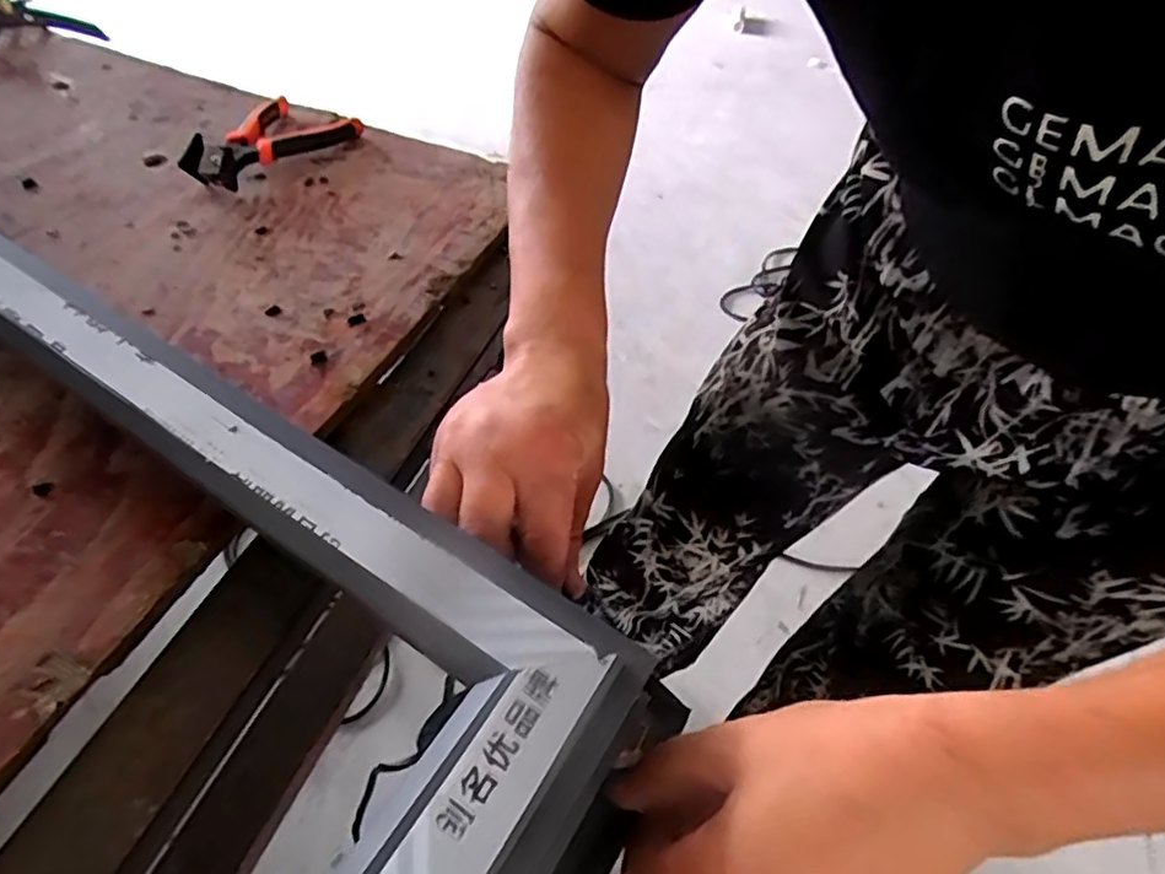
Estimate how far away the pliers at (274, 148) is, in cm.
64.4
